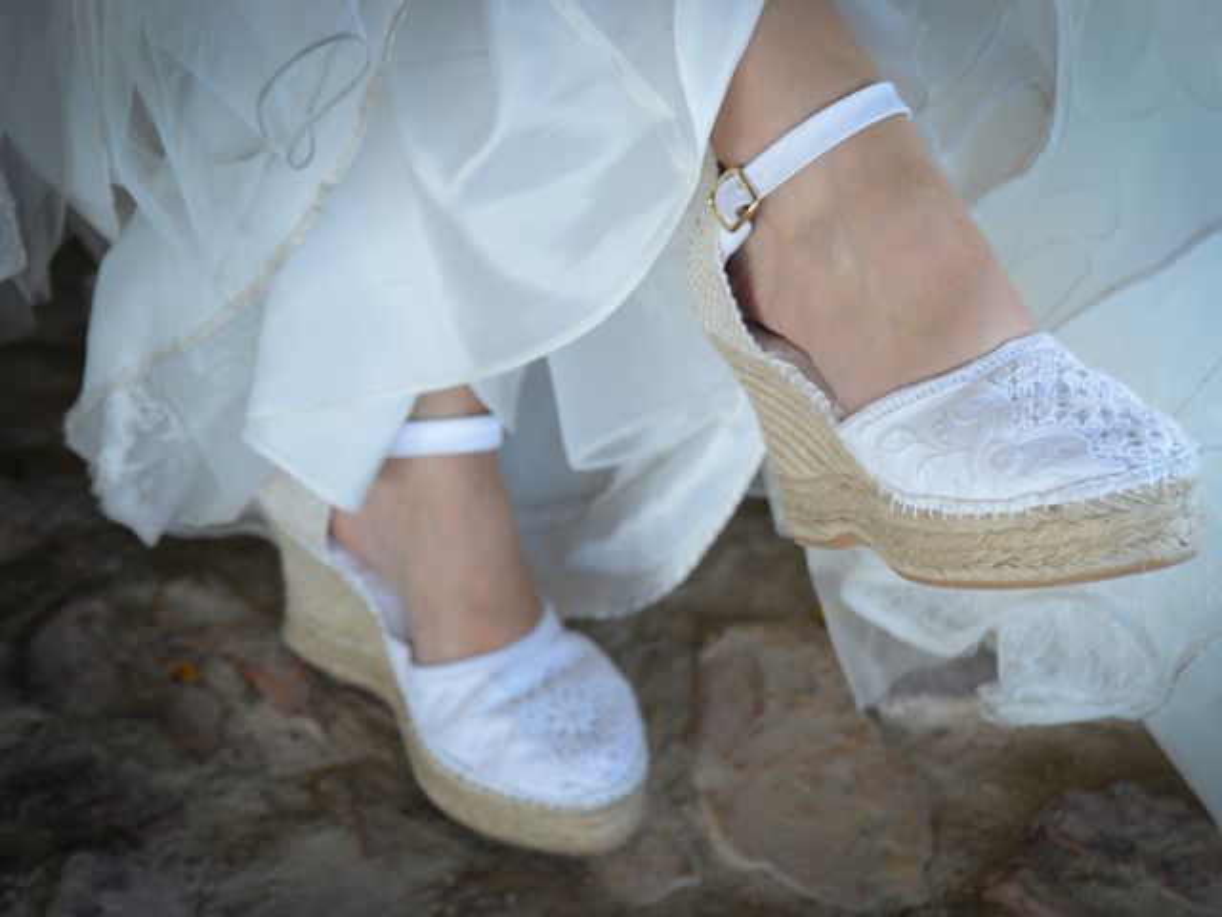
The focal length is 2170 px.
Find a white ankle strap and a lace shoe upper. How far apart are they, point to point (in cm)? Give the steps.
White ankle strap: pixel (795, 157), depth ≈ 85.3 cm
Lace shoe upper: pixel (1016, 436), depth ≈ 79.7 cm
Offset across the image ≈ 13.4 cm
Depth offset = 85.3 - 79.7 = 5.6 cm
Distance = √(offset across the image² + depth offset²) = √(13.4² + 5.6²) = 14.5 cm
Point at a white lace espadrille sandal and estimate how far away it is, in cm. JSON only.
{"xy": [949, 434], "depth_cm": 81.7}
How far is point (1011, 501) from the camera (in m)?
0.795
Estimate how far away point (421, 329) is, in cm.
92.3
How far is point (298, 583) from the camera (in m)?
1.069
